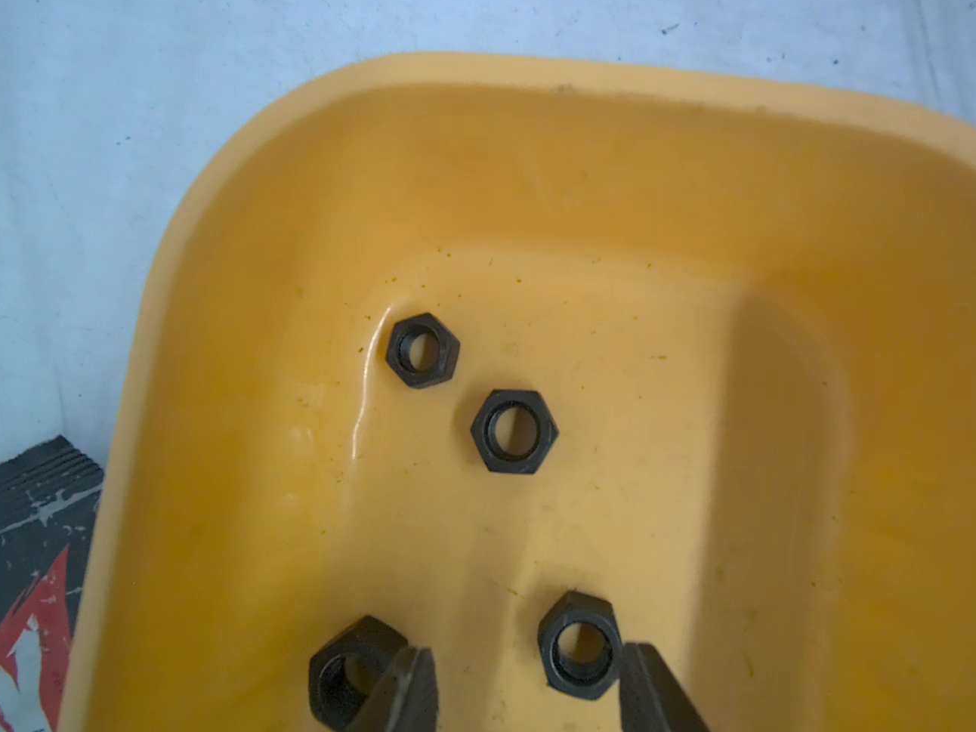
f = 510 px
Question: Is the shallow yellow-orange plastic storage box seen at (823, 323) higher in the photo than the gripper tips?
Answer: Yes.

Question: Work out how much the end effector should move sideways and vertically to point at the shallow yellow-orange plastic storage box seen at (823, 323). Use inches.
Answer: Roughly 3.1 inches right and 1.7 inches up.

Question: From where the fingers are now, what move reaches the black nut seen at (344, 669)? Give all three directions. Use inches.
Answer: Roughly 1.7 inches left, 1.4 inches down and 0.9 inches forward.

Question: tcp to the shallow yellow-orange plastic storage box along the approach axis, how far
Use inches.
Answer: Looks like 2.2 inches.

